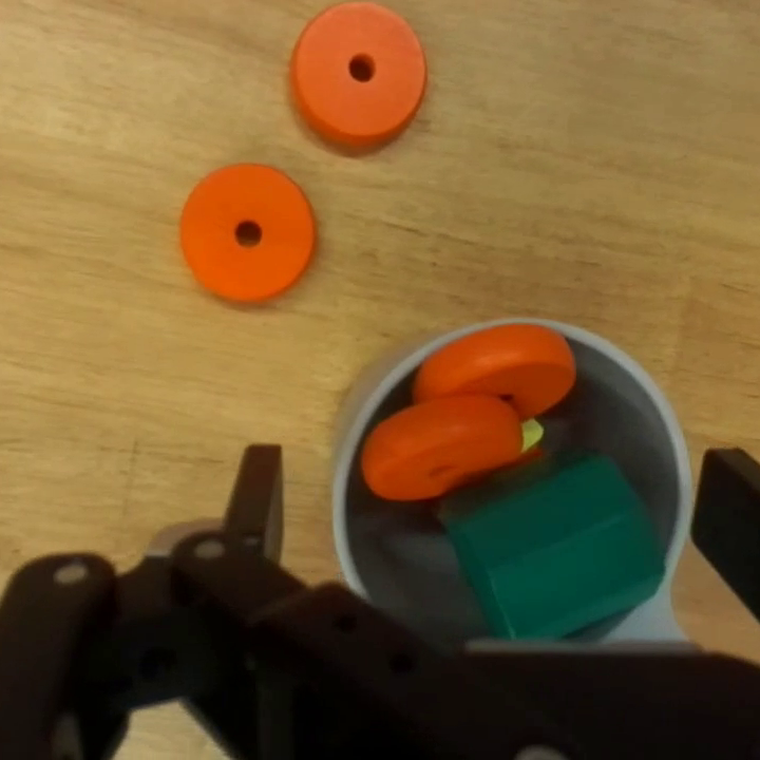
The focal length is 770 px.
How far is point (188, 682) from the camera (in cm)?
11.6
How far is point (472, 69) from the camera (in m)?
0.22
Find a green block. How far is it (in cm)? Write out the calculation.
Pixel: (562, 554)
Edge pixels: (474, 593), (648, 515)
Apparent size = √((648 − 474)² + (593 − 515)²) = 191 px
Real size ≈ 4.4 cm
Depth = focal length × real size ÷ apparent size = 770 × 4.4 ÷ 191 = 17.7 cm
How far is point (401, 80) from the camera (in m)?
0.21
